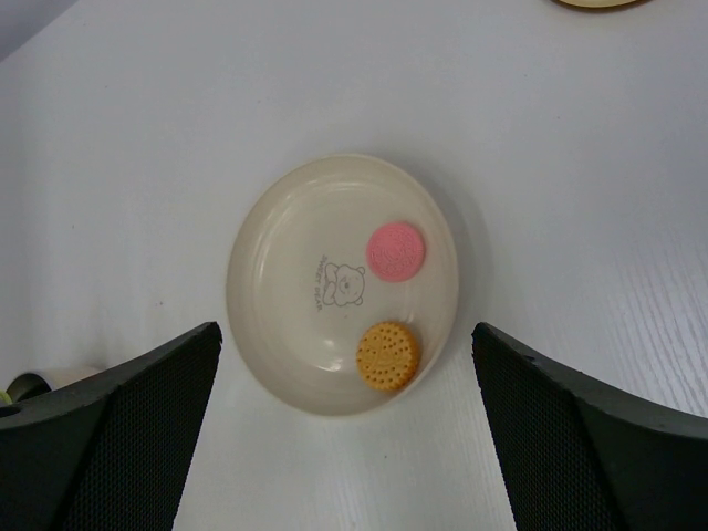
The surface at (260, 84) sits 40.9 cm from the camera.
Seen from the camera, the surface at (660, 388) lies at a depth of 24.5 cm.
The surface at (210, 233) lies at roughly 41.5 cm from the camera.
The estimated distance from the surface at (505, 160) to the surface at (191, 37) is 36.6 cm.
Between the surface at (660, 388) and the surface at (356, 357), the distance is 18.7 cm.
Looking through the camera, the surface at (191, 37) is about 46.1 cm away.
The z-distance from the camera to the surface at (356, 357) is 31.3 cm.
